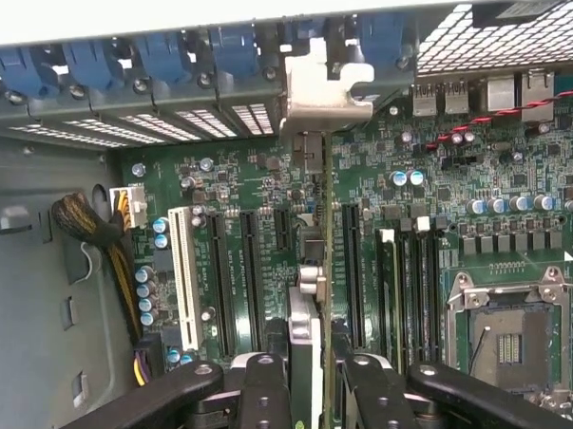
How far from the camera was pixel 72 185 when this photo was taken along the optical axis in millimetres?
187

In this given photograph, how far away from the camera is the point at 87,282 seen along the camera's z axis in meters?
0.194

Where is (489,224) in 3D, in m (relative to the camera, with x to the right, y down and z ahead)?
(0.125, 0.006, 0.228)

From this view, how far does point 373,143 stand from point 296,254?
0.082 m

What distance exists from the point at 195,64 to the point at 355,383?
0.103m

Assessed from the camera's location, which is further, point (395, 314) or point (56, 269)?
point (395, 314)

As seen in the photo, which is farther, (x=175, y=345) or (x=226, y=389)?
(x=175, y=345)

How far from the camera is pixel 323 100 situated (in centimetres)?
10.9

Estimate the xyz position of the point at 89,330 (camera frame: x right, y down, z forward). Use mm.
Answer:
(-103, 61, 193)

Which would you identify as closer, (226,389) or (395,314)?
(226,389)

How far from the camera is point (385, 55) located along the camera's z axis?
0.108 m

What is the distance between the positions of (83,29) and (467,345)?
0.828ft

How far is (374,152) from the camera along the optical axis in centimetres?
22.6

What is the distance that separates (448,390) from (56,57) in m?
0.141

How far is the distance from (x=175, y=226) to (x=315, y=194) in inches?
3.35

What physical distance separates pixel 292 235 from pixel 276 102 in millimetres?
110

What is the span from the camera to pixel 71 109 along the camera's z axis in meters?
0.118

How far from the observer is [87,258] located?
0.610 feet

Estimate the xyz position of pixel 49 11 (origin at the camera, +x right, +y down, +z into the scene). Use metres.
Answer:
(-0.048, -0.041, 0.075)

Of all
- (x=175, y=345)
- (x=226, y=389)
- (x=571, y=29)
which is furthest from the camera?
(x=175, y=345)

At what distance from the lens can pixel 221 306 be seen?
0.233 m

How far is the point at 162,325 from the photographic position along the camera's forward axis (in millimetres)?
235

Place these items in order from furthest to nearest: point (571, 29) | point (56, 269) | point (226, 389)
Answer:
point (56, 269) > point (571, 29) > point (226, 389)
